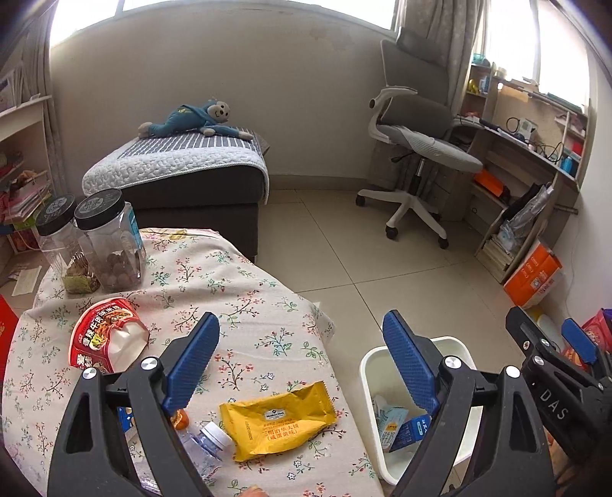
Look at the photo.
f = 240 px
[request] How much farther than pixel [399, 320] is pixel [252, 416] from the camera, in centimeters?
[reply] 11.8 cm
[request] How far away does pixel [199, 341] sit from the point where this was shot, in centimeters?
[reply] 8.9 cm
[request] Could you check which is nearer to the camera, pixel [453, 277] or pixel [258, 305]?
[reply] pixel [258, 305]
[request] I'd like the distance from the camera to pixel [471, 146]. Use centimeters.
[reply] 101.5 cm
[request] Is pixel [243, 111] nearer than 40 cm to the camera or not?
[reply] no
